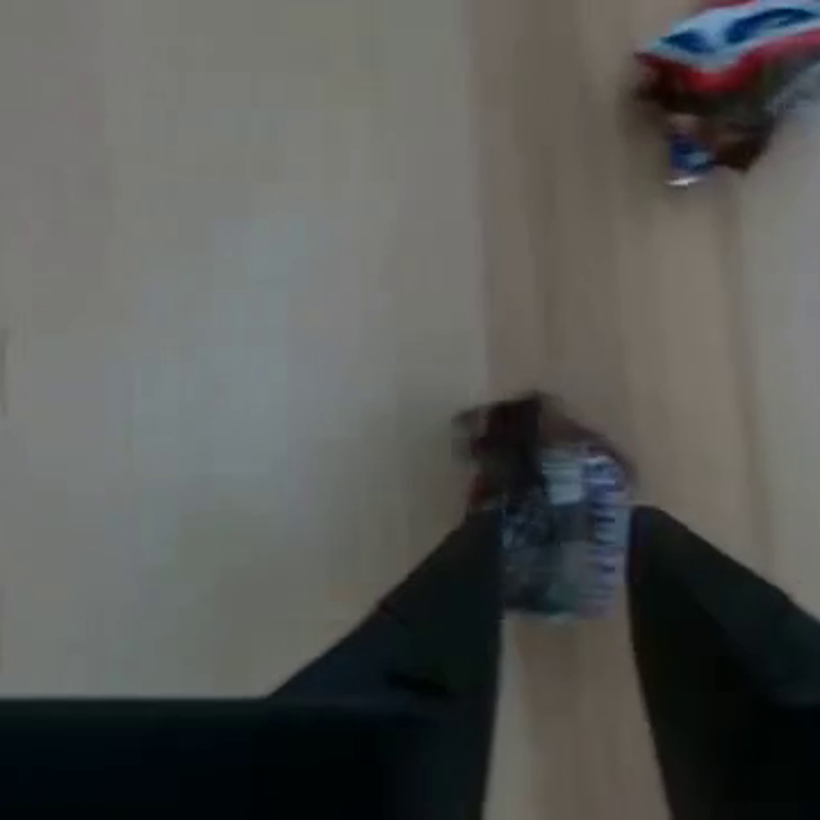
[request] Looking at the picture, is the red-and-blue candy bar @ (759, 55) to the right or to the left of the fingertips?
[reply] Right
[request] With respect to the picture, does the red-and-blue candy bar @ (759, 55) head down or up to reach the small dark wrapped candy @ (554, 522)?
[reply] Down
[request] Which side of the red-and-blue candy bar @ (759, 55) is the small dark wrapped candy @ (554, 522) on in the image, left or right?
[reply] Left
